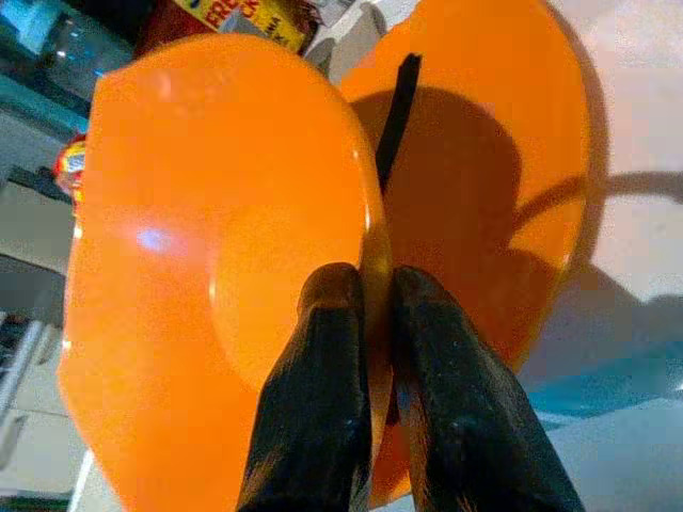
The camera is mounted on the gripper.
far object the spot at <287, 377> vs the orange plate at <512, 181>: the orange plate at <512, 181>
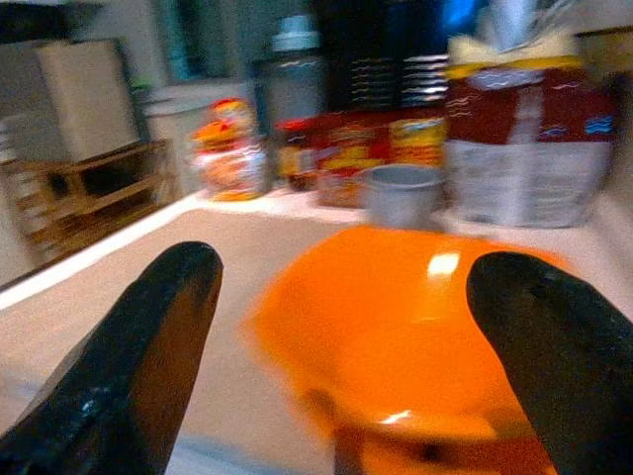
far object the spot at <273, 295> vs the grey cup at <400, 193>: the grey cup at <400, 193>
